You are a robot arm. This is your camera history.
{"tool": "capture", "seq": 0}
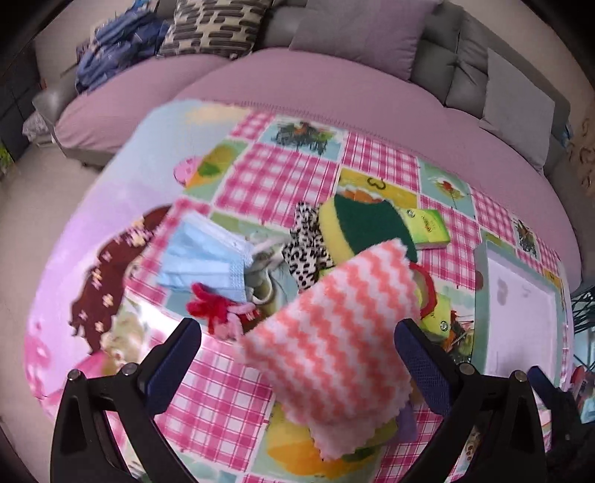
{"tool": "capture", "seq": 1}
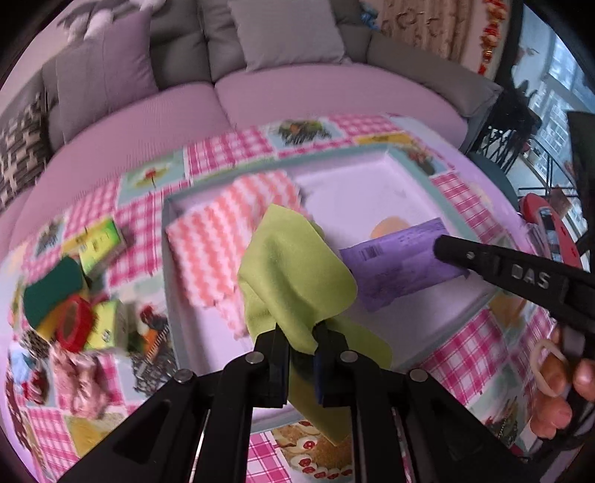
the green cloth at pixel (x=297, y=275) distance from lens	0.114 metres
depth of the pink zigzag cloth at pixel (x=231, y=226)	0.200 metres
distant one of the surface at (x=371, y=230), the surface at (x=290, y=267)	The surface at (x=371, y=230)
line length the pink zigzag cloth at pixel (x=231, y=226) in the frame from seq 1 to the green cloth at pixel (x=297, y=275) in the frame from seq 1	0.112 metres
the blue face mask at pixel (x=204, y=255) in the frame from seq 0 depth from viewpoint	0.190 metres
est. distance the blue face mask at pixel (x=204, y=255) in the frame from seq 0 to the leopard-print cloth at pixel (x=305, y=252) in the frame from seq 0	0.090 metres
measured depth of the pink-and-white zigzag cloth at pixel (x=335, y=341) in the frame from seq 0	0.145 metres
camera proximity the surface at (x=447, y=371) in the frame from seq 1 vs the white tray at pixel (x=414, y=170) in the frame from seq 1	The surface at (x=447, y=371) in the frame from seq 1
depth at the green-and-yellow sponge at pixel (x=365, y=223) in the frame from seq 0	0.189 metres
